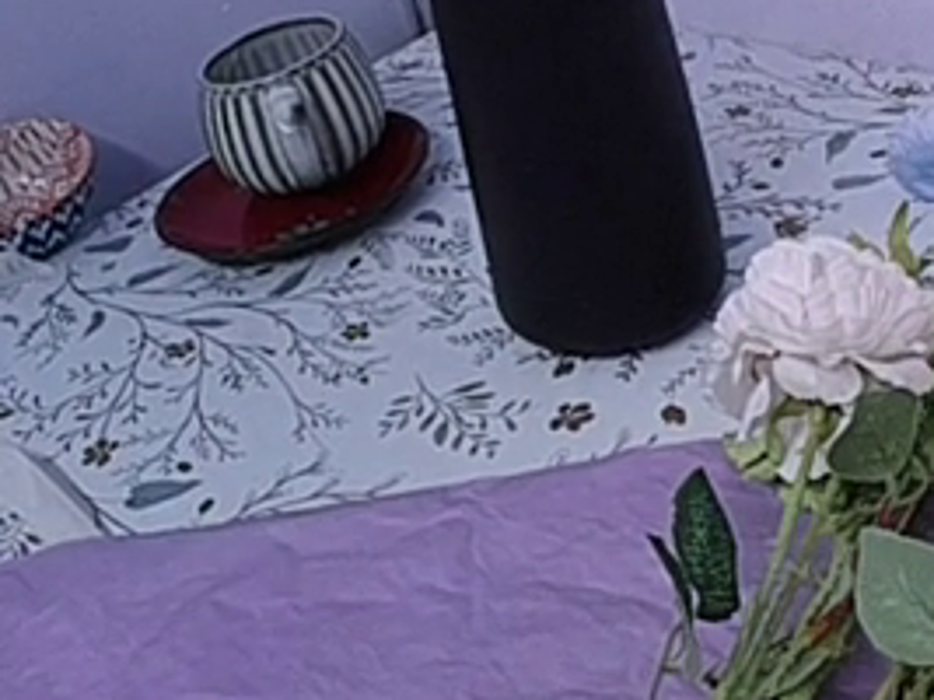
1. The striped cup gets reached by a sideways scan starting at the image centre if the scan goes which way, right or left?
left
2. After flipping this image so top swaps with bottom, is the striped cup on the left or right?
left
